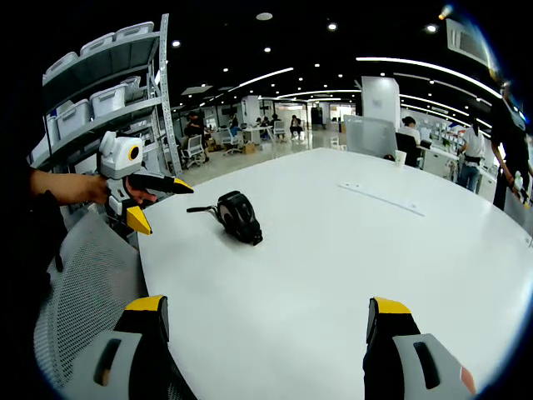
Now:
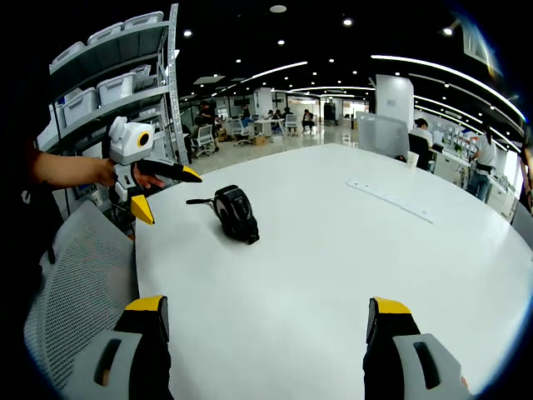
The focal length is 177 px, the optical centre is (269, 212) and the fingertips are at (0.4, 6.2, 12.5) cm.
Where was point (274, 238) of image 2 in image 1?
[276, 239]
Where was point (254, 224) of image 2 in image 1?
[257, 226]
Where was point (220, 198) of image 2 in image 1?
[223, 204]
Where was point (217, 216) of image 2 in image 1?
[220, 221]
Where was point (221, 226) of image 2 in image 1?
[224, 230]
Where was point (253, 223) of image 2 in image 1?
[256, 226]
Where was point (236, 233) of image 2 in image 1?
[240, 236]
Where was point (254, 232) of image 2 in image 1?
[258, 234]
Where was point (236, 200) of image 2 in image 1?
[240, 204]
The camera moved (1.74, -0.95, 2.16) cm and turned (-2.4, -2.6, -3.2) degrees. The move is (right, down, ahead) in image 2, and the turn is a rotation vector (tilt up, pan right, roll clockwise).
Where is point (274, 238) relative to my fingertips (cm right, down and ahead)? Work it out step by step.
Same point in image 1: (276, 239)
Lens distortion: small
With the camera's turn undone = (276, 239) rotated by (2.4, 2.6, 3.2) degrees = (283, 232)
Disparity in x = 283 - 274 = 9 px, too small to triangulate
Estimated depth ≈ 30.7 cm
Right of the camera = (x - centre x) · depth / focal length = (274 - 269) · 30.7 / 177 = 0.9 cm
Down from the camera = (y - centre y) · depth / focal length = (238 - 212) · 30.7 / 177 = 4.5 cm
Offset = (right, down, depth) - fingertips = (0.9, 4.5, 30.7) - (0.4, 6.2, 12.5) = (0.5, -1.7, 18.2) cm
Would closing now pinch that exact spot? no
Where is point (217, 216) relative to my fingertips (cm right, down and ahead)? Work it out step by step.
Same point in image 1: (220, 221)
Lens distortion: small
With the camera's turn undone = (220, 221) rotated by (2.4, 2.6, 3.2) degrees = (228, 211)
Disparity in x = 228 - 217 = 11 px
Pixels from centre = 228 - 269 = -41 px
Depth = (focal length · move right - pixels from centre · move ahead) / disparity = (177 · 1.74 - (-41) · 2.16) / 11 = (307.98 - (-88.56)) / 11 = 396.54 / 11 = 36.0 cm
Right of the camera ≈ -10.8 cm
Down from the camera ≈ 0.7 cm
Offset = (right, down, depth) - fingertips = (-10.8, 0.7, 36.0) - (0.4, 6.2, 12.5) = (-11.2, -5.5, 23.5) cm
Would closing now pinch that exact spot? no
